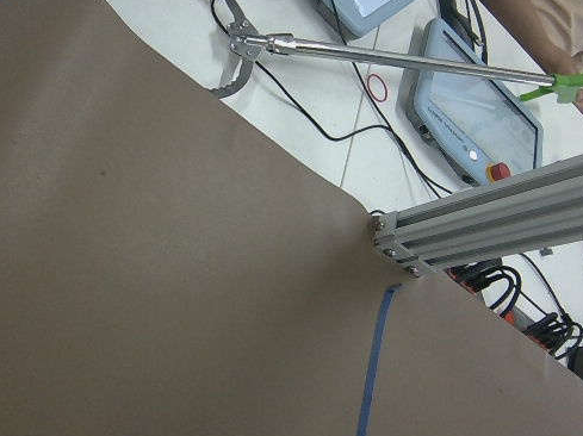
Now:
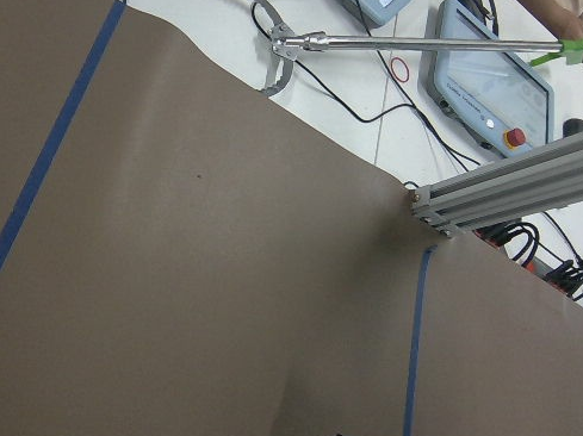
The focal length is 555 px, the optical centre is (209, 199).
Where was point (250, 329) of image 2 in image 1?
[150, 373]
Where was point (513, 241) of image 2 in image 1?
[491, 287]
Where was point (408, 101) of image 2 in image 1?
[384, 123]
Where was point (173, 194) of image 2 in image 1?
[64, 192]
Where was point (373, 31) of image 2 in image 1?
[350, 42]
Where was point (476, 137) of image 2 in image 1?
[456, 169]
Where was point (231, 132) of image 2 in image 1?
[155, 125]
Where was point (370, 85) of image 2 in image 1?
[342, 100]
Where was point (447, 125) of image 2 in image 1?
[426, 153]
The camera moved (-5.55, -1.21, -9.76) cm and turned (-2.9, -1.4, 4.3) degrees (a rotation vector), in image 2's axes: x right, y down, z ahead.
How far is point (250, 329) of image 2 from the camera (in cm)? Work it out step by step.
In image 1: (150, 373)
Lens distortion: small
Without the rotation = (150, 373) rotated by (2.9, 1.4, -4.3) degrees = (176, 346)
Disparity in x = 176 - 250 = -74 px
Pixels from centre = 176 - 209 = -33 px
Depth = (focal length * move right - pixels from centre * move ahead) / disparity = (555 * (-5.55) - (-33) * (-9.76)) / (-74) = (-3080.25 - 322.08) / (-74) = -3402.33 / (-74) = 46.0 cm
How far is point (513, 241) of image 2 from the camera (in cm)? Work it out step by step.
In image 1: (491, 287)
Lens distortion: small
Without the rotation = (491, 287) rotated by (2.9, 1.4, -4.3) degrees = (511, 237)
Disparity in y = 237 - 241 = -4 px, too small to triangulate
Estimated depth ≈ 80.4 cm
